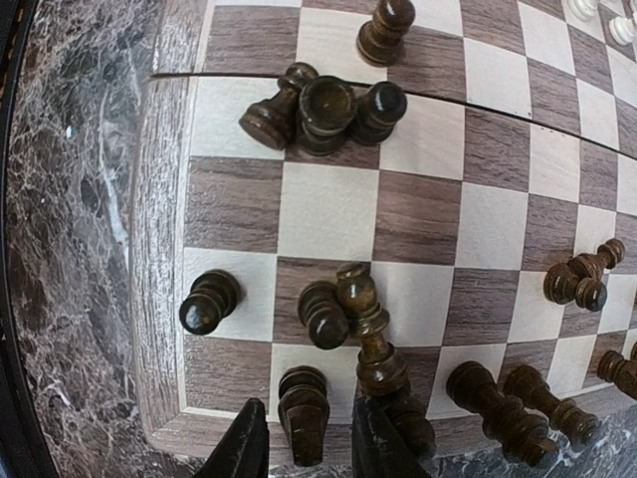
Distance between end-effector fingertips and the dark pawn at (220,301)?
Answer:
Around 4.3 cm
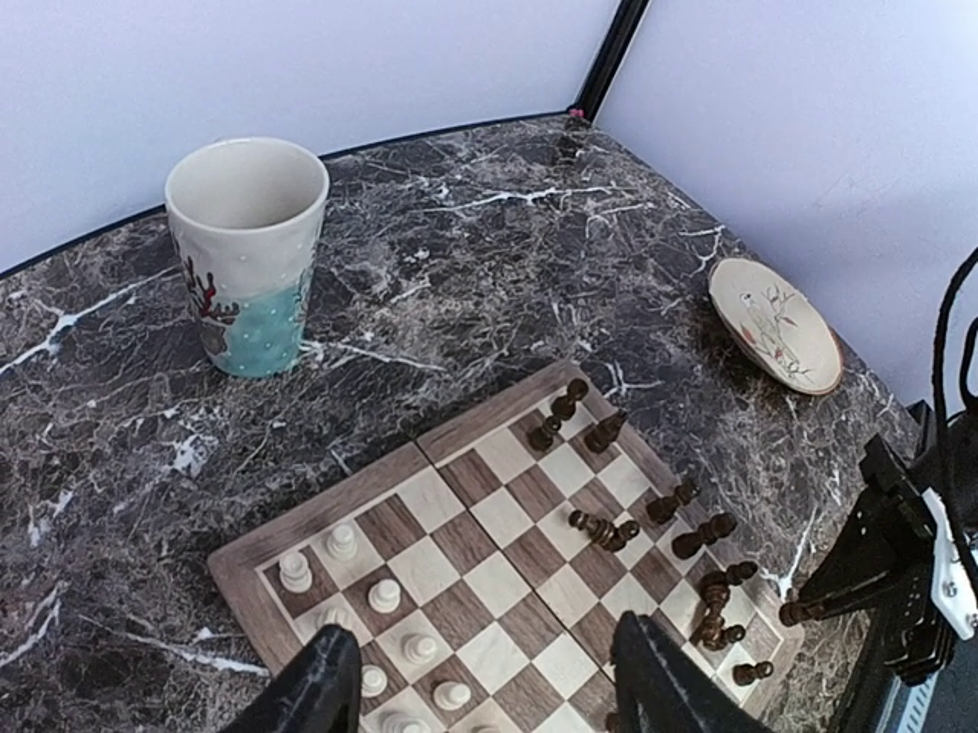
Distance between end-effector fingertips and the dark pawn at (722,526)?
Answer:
Around 24.3 cm
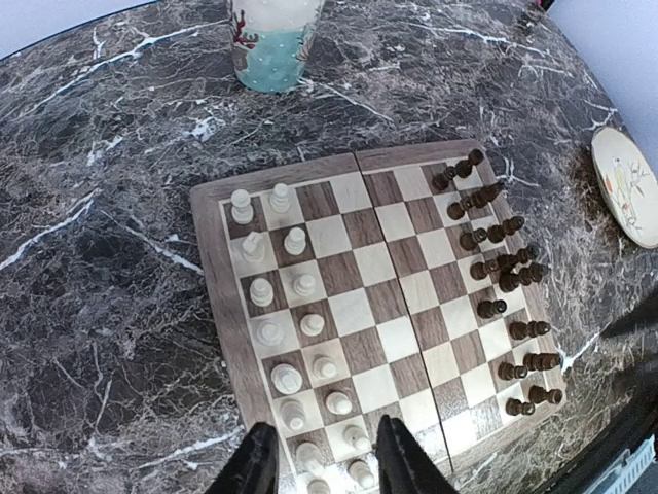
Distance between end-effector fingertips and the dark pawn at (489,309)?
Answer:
Around 21.8 cm
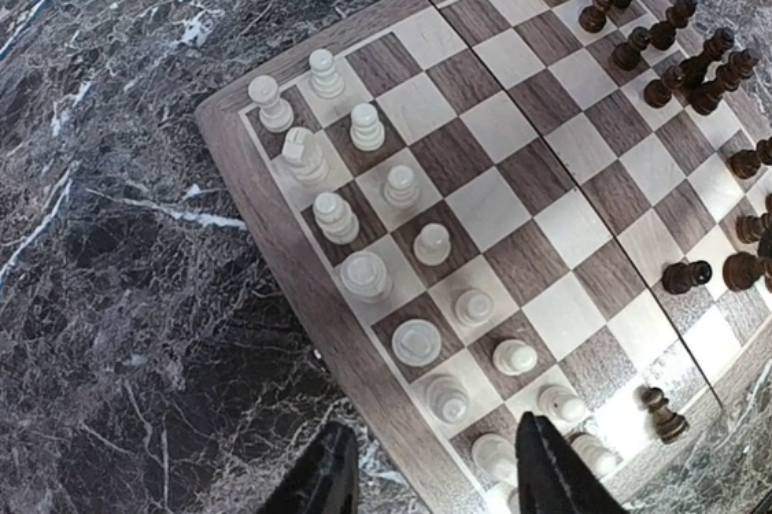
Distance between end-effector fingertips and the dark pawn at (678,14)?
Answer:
Around 24.2 cm
